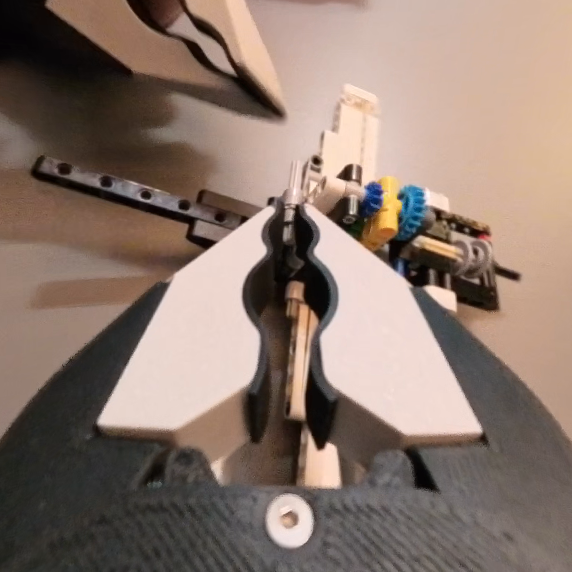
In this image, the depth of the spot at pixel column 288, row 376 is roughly 17 centimeters.
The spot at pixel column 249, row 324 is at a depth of 9 centimeters.
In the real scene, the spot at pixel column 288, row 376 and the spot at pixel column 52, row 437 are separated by 11 centimeters, point to point.
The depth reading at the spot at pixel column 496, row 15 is 29 centimeters.
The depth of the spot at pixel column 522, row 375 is 19 centimeters.
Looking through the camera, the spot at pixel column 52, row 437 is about 7 centimeters away.
